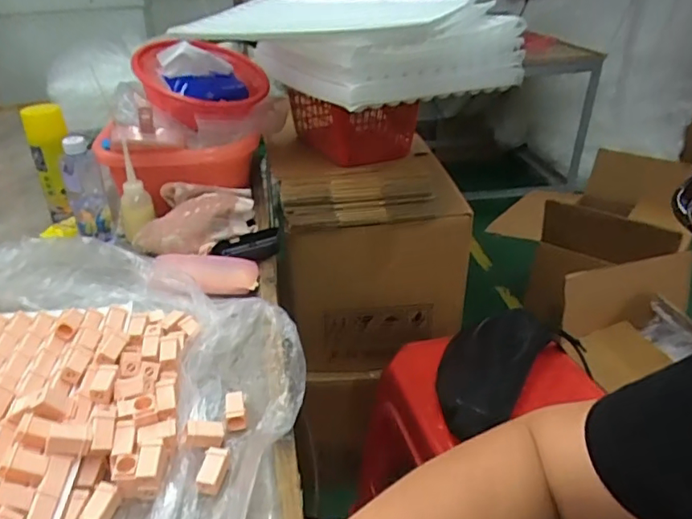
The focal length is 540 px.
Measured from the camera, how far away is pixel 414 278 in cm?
96.8

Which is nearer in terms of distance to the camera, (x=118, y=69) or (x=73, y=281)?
(x=73, y=281)

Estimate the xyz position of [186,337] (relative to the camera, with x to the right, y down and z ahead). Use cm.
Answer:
(-18.7, 9.2, 62.0)

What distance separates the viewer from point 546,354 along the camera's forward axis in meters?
0.877

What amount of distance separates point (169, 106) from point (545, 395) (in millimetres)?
711

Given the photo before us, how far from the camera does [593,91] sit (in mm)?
2072

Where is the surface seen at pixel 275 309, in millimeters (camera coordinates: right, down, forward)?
(-83, 58, 623)

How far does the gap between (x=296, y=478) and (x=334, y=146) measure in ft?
2.087

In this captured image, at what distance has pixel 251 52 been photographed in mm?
914

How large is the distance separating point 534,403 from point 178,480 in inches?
20.86

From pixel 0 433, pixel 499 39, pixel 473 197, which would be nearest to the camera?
pixel 0 433

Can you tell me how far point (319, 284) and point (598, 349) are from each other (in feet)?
2.015

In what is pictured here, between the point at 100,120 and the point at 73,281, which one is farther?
the point at 100,120

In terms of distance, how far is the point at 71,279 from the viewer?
68.2 cm

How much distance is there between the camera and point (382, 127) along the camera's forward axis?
0.960 m

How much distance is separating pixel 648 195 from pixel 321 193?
3.904 ft

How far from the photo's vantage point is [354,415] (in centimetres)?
105.2

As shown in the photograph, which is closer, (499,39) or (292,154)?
(499,39)

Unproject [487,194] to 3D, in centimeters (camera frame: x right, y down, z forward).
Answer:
(53.8, -25.2, 210.4)

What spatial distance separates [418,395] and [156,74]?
660 millimetres

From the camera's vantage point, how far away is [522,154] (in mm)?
2411

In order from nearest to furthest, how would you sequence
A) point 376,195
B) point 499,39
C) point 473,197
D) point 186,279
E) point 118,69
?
point 186,279, point 499,39, point 376,195, point 118,69, point 473,197

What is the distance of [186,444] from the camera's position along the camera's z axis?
503 mm
